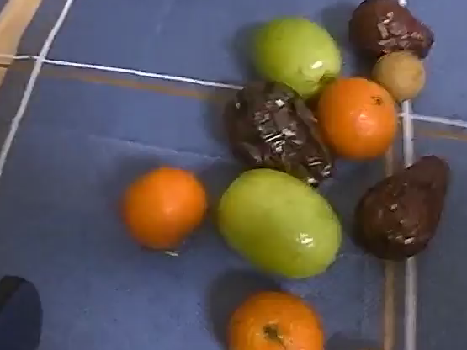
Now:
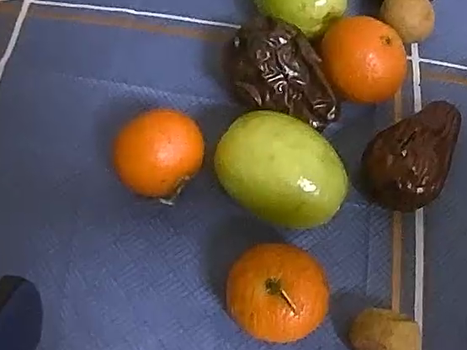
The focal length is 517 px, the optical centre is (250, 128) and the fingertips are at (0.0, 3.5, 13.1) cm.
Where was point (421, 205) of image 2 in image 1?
[412, 254]
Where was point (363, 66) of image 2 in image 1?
[355, 126]
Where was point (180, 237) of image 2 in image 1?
[184, 287]
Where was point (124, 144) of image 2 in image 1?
[132, 199]
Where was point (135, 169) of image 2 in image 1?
[143, 223]
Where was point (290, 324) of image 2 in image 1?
out of view
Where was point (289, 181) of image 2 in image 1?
[286, 234]
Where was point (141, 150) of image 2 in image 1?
[148, 205]
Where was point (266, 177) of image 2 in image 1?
[264, 232]
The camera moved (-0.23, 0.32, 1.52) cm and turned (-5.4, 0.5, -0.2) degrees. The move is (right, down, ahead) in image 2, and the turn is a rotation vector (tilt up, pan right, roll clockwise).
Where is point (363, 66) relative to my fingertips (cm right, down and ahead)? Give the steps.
Match in image 1: (355, 126)
Lens distortion: too large to triangulate
Estimated depth: about 20.6 cm
Right of the camera = (x - centre x) * depth / focal length = (363 - 250) * 20.6 / 517 = 4.5 cm
Down from the camera = (y - centre y) * depth / focal length = (66 - 128) * 20.6 / 517 = -2.5 cm
Offset = (right, down, depth) - fingertips = (4.5, -2.5, 20.6) - (0.0, 3.5, 13.1) = (4.5, -6.0, 7.5) cm
Is that point where the fingertips would close? no
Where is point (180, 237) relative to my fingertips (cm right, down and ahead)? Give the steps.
Match in image 1: (184, 287)
Lens distortion: small
Corrected for the turn = (184, 287) rotated by (5.4, -0.5, 0.2) degrees = (181, 235)
Shift in y = 235 - 237 = -2 px, too small to triangulate
Estimated depth: about 20.1 cm
Right of the camera = (x - centre x) * depth / focal length = (180 - 250) * 20.1 / 517 = -2.7 cm
Down from the camera = (y - centre y) * depth / focal length = (237 - 128) * 20.1 / 517 = 4.2 cm
Offset = (right, down, depth) - fingertips = (-2.7, 4.2, 20.1) - (0.0, 3.5, 13.1) = (-2.7, 0.7, 7.0) cm
Is that point where the fingertips would close? no
